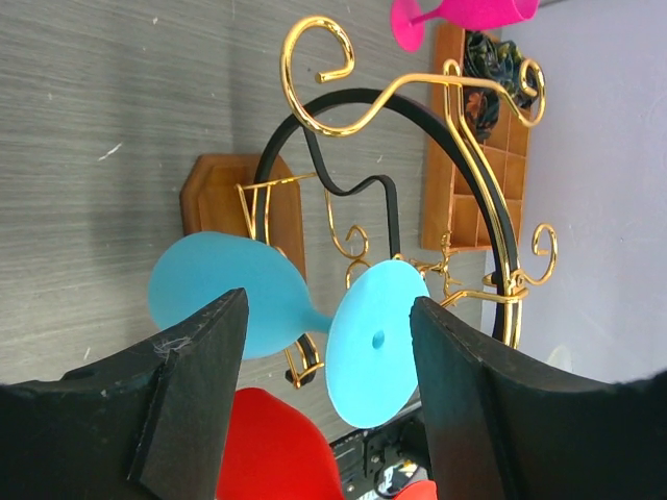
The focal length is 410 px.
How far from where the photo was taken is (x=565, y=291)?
29.92 inches

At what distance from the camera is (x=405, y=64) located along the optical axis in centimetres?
58.3

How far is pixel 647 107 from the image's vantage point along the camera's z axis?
25.49 inches

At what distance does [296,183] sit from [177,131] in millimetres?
138

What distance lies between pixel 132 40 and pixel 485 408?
0.394 meters

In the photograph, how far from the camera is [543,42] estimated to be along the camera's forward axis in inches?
29.56

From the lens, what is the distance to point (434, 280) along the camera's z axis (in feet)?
2.265

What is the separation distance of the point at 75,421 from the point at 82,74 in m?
0.359

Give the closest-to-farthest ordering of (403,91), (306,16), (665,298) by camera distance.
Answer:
(306,16)
(403,91)
(665,298)

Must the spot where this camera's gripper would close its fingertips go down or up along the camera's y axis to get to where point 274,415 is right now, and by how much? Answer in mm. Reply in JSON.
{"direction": "down", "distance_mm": 100}

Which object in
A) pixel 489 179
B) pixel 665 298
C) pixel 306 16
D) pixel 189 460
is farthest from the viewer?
pixel 665 298

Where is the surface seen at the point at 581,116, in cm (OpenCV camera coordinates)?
(43.9, -24.2, 71.6)

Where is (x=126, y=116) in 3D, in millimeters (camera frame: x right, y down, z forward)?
(-178, -117, 347)

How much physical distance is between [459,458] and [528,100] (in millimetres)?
792

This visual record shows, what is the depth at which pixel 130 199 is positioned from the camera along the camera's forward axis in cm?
35.8

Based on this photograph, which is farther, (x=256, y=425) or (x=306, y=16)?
(x=306, y=16)

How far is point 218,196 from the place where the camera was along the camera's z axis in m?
0.396

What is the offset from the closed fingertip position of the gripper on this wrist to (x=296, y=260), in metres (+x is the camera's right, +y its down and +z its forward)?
(-0.041, -0.007, 0.326)

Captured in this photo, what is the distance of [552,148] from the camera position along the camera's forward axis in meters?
0.754

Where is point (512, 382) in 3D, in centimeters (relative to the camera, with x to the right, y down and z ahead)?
(2.9, 2.1, 6.6)

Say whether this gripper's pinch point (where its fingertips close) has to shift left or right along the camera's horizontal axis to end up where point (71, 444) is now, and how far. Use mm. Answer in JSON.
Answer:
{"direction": "left", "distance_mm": 33}

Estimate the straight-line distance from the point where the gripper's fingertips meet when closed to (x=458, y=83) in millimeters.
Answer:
164

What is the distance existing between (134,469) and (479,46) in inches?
26.60

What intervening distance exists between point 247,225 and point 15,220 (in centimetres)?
18.9

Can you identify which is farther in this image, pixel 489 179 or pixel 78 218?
pixel 78 218

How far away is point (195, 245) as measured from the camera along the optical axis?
263 millimetres

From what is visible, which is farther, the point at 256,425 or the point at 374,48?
the point at 374,48
